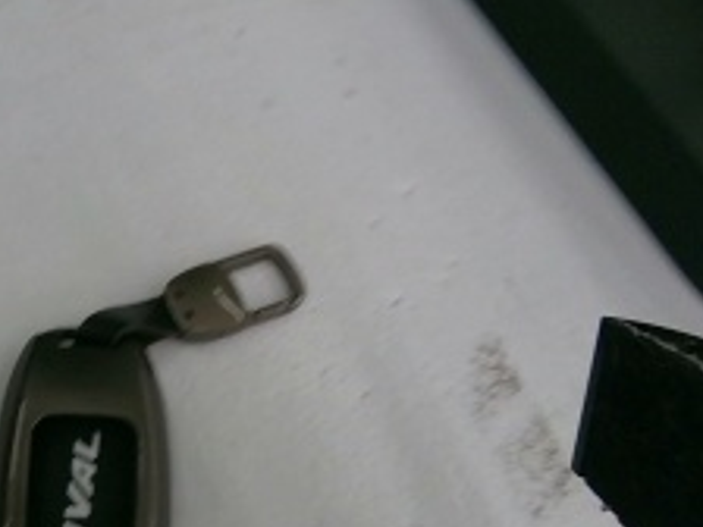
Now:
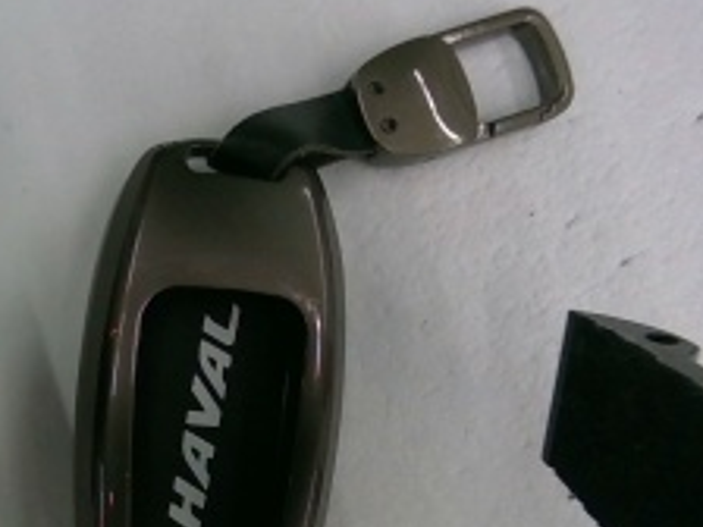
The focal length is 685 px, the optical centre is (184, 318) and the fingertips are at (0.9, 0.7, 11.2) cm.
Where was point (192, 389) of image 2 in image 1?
[68, 491]
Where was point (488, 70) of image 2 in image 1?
[253, 282]
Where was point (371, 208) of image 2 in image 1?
[187, 371]
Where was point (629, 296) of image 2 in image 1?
[372, 417]
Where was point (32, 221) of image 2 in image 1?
out of view
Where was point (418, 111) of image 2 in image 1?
[209, 305]
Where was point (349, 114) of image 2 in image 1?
[163, 310]
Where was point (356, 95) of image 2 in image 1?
[167, 298]
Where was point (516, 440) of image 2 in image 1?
[308, 523]
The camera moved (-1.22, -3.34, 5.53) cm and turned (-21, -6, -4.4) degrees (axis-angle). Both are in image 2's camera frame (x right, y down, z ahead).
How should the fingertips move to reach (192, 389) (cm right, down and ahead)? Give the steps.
In image 1: (68, 491)
Lens distortion: small
Corrected for the turn = (68, 491) rotated by (21, 6, 4.4) degrees = (140, 229)
Disparity in y = 229 - 389 = -160 px
Pixels from centre = 229 - 318 = -89 px
Depth = (focal length * move down - pixels from centre * move ahead) / disparity = (685 * (-3.34) - (-89) * 5.53) / (-160) = (-2287.9 - (-492.17)) / (-160) = -1795.73 / (-160) = 11.2 cm
Right of the camera = (x - centre x) * depth / focal length = (192 - 184) * 11.2 / 685 = 0.1 cm
Down from the camera = (y - centre y) * depth / focal length = (389 - 318) * 11.2 / 685 = 1.2 cm
From the fingertips = (right, down, depth) - fingertips = (0.1, 1.2, 11.2) - (0.9, 0.7, 11.2) = (-0.8, 0.5, 0.0) cm
Is that point where the fingertips would close? yes
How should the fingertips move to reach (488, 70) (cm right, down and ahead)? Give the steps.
In image 1: (253, 282)
Lens distortion: small
Corrected for the turn = (253, 282) rotated by (21, 6, 4.4) degrees = (350, 19)
Disparity in x = 350 - 488 = -138 px
Pixels from centre = 350 - 184 = 166 px
Depth = (focal length * move right - pixels from centre * move ahead) / disparity = (685 * (-1.22) - 166 * 5.53) / (-138) = (-835.7 - 917.98) / (-138) = -1753.68 / (-138) = 12.7 cm
Right of the camera = (x - centre x) * depth / focal length = (488 - 184) * 12.7 / 685 = 5.6 cm
Down from the camera = (y - centre y) * depth / focal length = (70 - 318) * 12.7 / 685 = -4.6 cm
From the fingertips = (right, down, depth) - fingertips = (5.6, -4.6, 12.7) - (0.9, 0.7, 11.2) = (4.7, -5.3, 1.5) cm
Is that point where the fingertips would close? no
